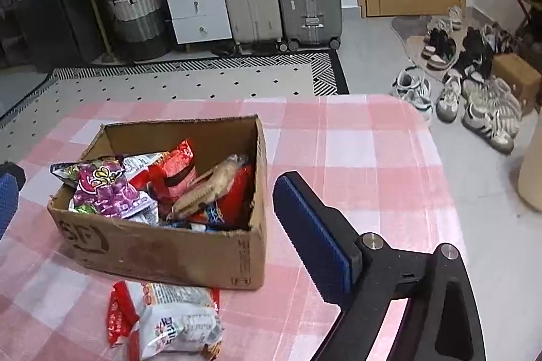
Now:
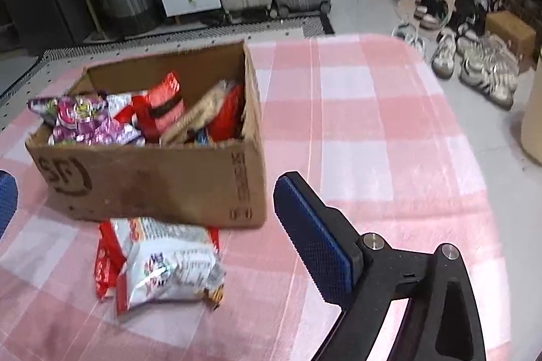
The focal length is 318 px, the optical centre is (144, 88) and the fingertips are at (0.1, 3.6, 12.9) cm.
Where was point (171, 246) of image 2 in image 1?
[179, 311]
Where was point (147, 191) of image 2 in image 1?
[158, 258]
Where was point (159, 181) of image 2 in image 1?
[170, 252]
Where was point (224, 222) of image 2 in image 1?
[226, 286]
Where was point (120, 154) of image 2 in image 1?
[137, 230]
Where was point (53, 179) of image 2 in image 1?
[72, 238]
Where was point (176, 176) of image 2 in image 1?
[186, 250]
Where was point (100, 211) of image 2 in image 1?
[113, 267]
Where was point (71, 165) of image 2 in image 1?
[91, 230]
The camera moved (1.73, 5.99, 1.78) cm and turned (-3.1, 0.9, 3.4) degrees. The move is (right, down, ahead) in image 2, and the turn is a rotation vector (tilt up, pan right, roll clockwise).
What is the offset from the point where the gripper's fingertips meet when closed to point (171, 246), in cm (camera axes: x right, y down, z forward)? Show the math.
In image 1: (179, 311)
Lens distortion: too large to triangulate
Depth by eye ≈ 21.7 cm
Right of the camera ≈ 2.0 cm
Down from the camera ≈ 12.0 cm
From the fingertips = (right, down, depth) - fingertips = (2.0, 12.0, 21.7) - (0.1, 3.6, 12.9) = (1.9, 8.4, 8.8) cm
Between the fingers? no
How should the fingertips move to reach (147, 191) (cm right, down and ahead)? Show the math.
In image 1: (158, 258)
Lens distortion: too large to triangulate
Depth by eye ≈ 26.8 cm
Right of the camera ≈ 0.2 cm
Down from the camera ≈ 9.1 cm
From the fingertips = (right, down, depth) - fingertips = (0.2, 9.1, 26.8) - (0.1, 3.6, 12.9) = (0.1, 5.5, 13.9) cm
Between the fingers? no
